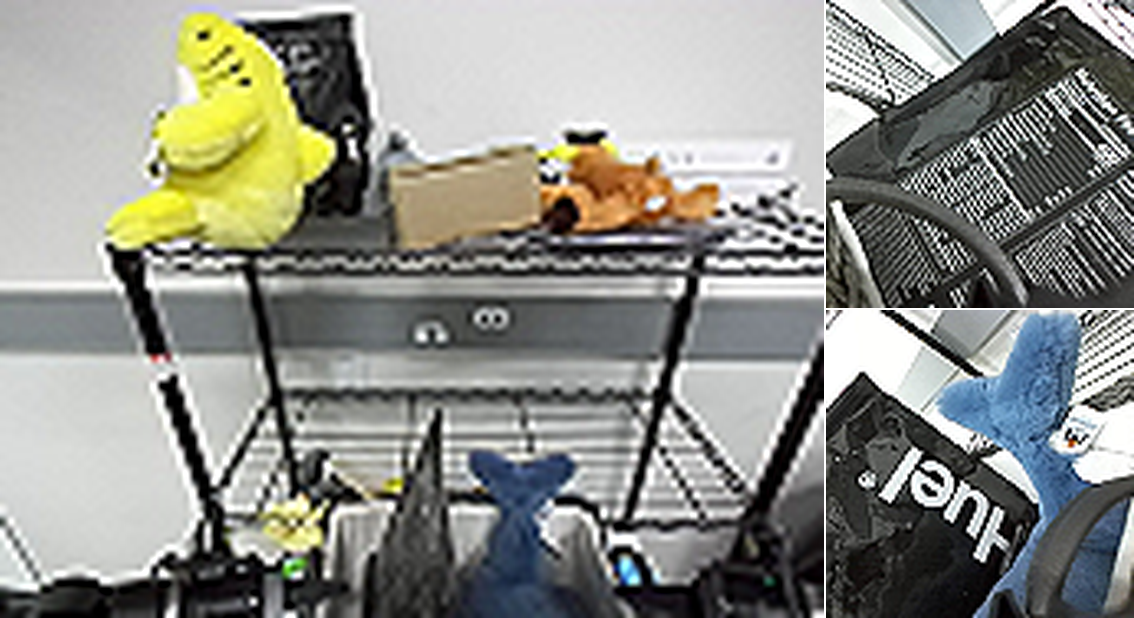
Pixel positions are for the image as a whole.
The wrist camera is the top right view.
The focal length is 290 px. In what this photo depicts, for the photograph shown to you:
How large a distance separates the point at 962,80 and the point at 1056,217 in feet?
0.39

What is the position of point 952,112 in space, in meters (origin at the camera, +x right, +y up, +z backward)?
(-0.021, 0.030, -0.215)

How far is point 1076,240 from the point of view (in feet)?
0.59

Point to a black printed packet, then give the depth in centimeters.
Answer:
(1037, 165), 19.6 centimeters

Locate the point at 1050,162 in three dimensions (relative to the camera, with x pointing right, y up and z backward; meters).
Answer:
(0.044, -0.005, -0.196)

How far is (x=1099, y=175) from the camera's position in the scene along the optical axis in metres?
0.19

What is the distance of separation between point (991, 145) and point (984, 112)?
0.03 meters

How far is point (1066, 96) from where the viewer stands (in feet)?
0.69

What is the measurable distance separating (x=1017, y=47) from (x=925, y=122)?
0.09 meters

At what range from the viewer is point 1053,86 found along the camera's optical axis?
215 mm

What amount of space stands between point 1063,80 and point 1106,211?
93 millimetres

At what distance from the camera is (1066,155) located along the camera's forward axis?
0.20 m

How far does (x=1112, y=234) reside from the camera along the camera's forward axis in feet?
0.59

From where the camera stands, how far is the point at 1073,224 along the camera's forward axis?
0.18 meters

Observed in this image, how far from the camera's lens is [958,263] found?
16.9 centimetres
